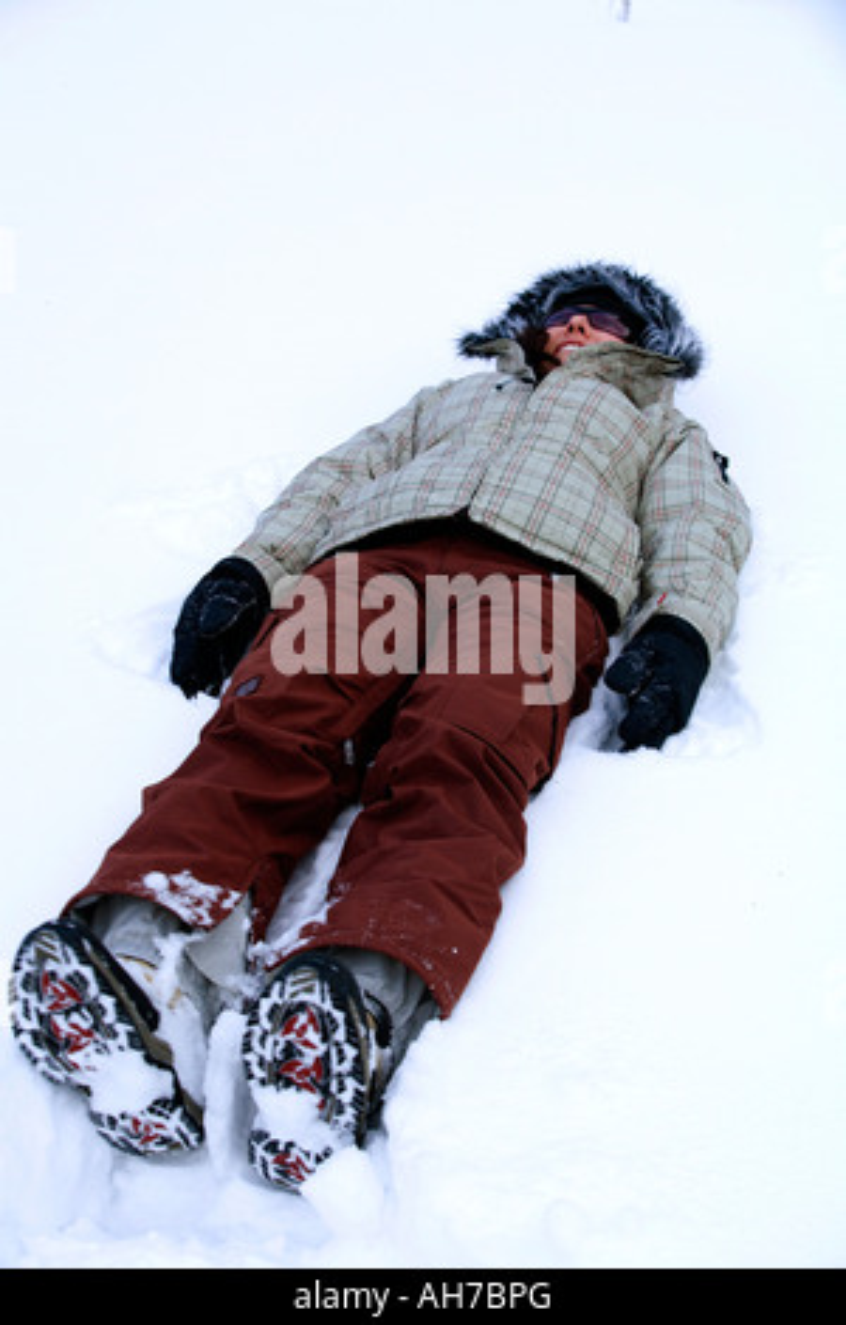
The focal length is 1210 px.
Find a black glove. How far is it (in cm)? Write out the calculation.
Location: (218, 624)
Edges: (184, 694), (249, 562)
Span in pixels = √((249 - 184)² + (694 - 562)²) = 147 px
Physical span ≈ 20.4 cm
Distance from the camera = focal length · physical span / span in pixels = 1210 · 20.4 / 147 = 167.9 cm
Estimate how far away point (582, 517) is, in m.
1.647
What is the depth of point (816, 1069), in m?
1.163
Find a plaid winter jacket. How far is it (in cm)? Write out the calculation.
Location: (542, 480)
Edges: (305, 469), (740, 497)
Span in pixels = √((740 - 305)² + (497 - 469)²) = 436 px
Physical span ≈ 63.6 cm
Distance from the camera = focal length · physical span / span in pixels = 1210 · 63.6 / 436 = 176.5 cm
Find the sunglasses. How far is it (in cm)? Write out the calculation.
Location: (590, 317)
Edges: (551, 314), (630, 328)
Span in pixels = √((630 - 551)² + (328 - 314)²) = 80 px
Physical span ≈ 14.4 cm
Distance from the camera = focal length · physical span / span in pixels = 1210 · 14.4 / 80 = 217.8 cm
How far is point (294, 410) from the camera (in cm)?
239.6
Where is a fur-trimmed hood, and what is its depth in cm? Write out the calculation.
Location: (596, 283)
Edges: (466, 334), (683, 317)
Span in pixels = √((683 - 466)² + (334 - 317)²) = 218 px
Physical span ≈ 40.3 cm
Distance from the camera = focal length · physical span / span in pixels = 1210 · 40.3 / 218 = 223.7 cm
